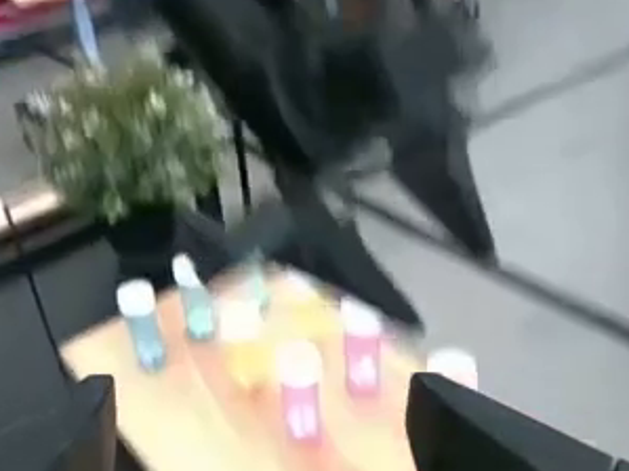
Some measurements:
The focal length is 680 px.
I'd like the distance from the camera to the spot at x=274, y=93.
Close to 0.32 m.
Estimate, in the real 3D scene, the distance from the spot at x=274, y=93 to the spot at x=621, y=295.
My estimate is 1.85 m.
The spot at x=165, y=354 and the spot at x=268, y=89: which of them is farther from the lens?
The more distant is the spot at x=165, y=354.
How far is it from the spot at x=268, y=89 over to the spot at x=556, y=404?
Best guess: 1.51 m.
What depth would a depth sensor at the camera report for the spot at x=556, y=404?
It's 1.64 m away.
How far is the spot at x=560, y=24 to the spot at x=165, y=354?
Somewhere around 3.74 m.
